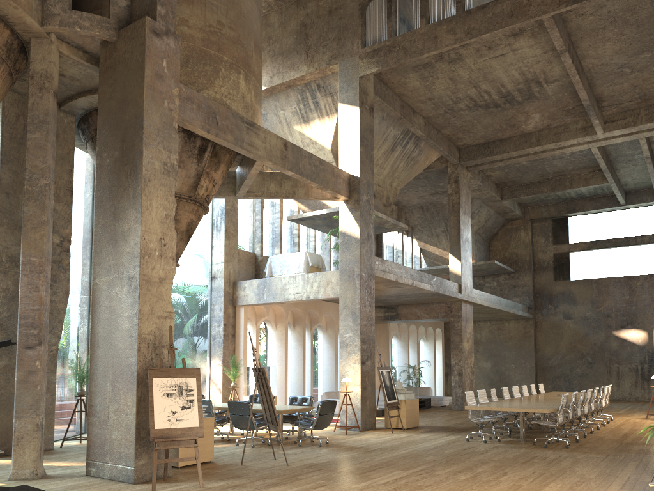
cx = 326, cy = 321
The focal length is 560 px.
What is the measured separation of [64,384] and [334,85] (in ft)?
113

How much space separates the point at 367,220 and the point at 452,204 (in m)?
7.27

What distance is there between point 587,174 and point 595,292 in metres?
5.99

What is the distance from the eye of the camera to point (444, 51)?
14.0 meters

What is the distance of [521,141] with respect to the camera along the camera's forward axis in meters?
19.0

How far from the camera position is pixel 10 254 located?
966 cm

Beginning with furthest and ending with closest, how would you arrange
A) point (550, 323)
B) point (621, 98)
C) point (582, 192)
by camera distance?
1. point (550, 323)
2. point (582, 192)
3. point (621, 98)

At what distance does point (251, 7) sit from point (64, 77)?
4.13m

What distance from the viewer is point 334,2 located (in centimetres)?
1466

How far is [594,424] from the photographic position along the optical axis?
13.8 metres

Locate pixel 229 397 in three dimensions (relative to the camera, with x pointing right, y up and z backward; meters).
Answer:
(-2.74, -2.15, -15.76)

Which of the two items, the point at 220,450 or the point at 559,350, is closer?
the point at 220,450

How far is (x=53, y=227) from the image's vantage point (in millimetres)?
10330

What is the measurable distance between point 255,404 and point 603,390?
19.4m

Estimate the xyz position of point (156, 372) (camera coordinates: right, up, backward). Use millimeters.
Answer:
(-2244, -671, -7400)

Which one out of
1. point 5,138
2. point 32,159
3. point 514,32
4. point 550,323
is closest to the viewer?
point 32,159

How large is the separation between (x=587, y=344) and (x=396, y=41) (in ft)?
59.5

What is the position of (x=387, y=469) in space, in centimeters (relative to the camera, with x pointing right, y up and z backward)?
(92, -224, -848)

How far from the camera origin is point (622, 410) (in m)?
19.6

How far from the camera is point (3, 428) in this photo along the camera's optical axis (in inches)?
384

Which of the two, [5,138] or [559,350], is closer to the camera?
[5,138]

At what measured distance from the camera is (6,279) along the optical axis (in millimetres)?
9587

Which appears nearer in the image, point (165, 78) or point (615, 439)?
point (165, 78)
